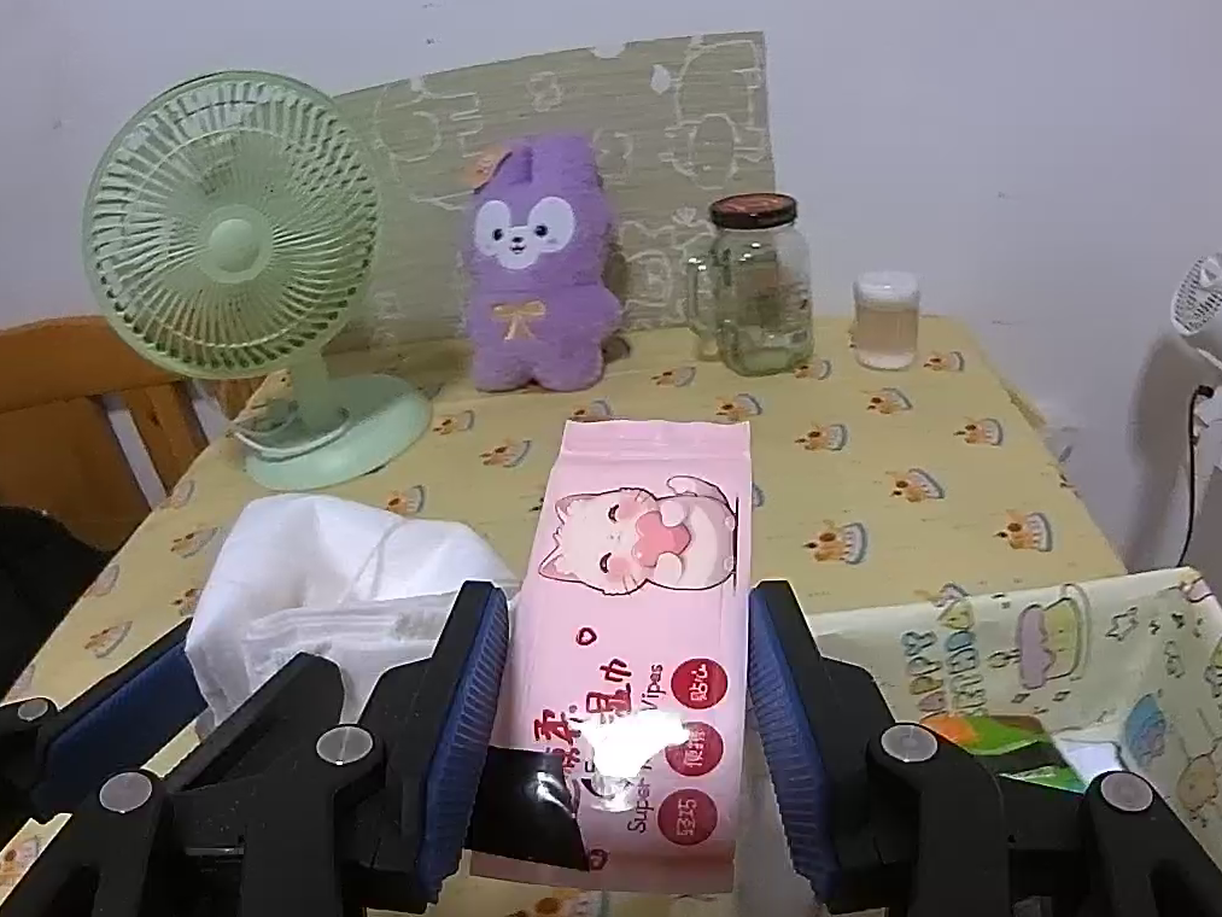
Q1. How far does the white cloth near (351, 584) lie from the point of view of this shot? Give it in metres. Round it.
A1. I'd estimate 0.15 metres.

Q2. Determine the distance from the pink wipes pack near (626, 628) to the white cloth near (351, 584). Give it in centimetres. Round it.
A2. Just about 7 centimetres.

